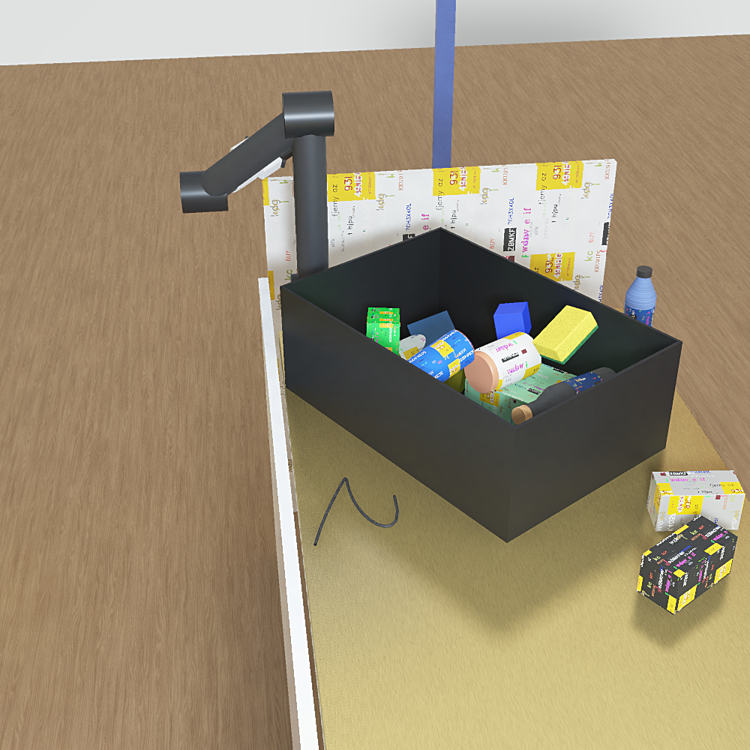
Measure the width of the sponge @ (565, 334) from the image. In centimeters, please. No need to be exact.
7 centimetres
The block @ (511, 319): how wide, in centimeters? No need to be exact.
Around 6 centimetres across.
How far away does the box @ (694, 499) sit from the point where this was shot, in centimeters? No need to be exact.
Close to 178 centimetres.
